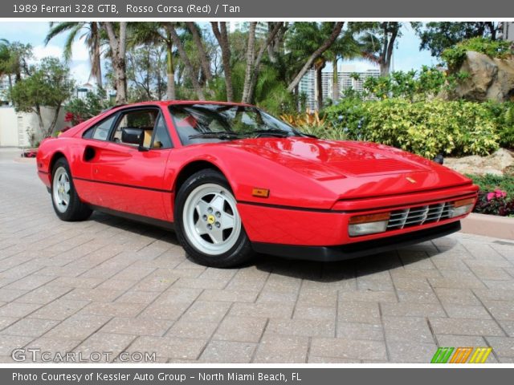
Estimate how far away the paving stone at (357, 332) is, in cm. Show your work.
Edges: (336, 330), (382, 332)
Physical span ~ 23.5 cm
Apparent span = sqrt((382 - 336)**2 + (332 - 330)**2) = 46 px
Focal length ~ 490 px
Depth = focal length * physical span / apparent span = 490 * 23.5 / 46 = 250.3 cm
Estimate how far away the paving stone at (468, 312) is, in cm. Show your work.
Edges: (447, 312), (488, 313)
Physical span ~ 23.5 cm
Apparent span = sqrt((488 - 447)**2 + (313 - 312)**2) = 41 px
Depth = focal length * physical span / apparent span = 490 * 23.5 / 41 = 280.9 cm
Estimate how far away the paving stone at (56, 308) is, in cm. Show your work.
Edges: (31, 315), (89, 301)
Physical span ~ 34.9 cm
Apparent span = sqrt((89 - 31)**2 + (315 - 301)**2) = 60 px
Depth = focal length * physical span / apparent span = 490 * 34.9 / 60 = 285.0 cm
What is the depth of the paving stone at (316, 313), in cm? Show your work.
Edges: (294, 312), (335, 314)
Physical span ~ 22.9 cm
Apparent span = sqrt((335 - 294)**2 + (314 - 312)**2) = 41 px
Depth = focal length * physical span / apparent span = 490 * 22.9 / 41 = 273.7 cm
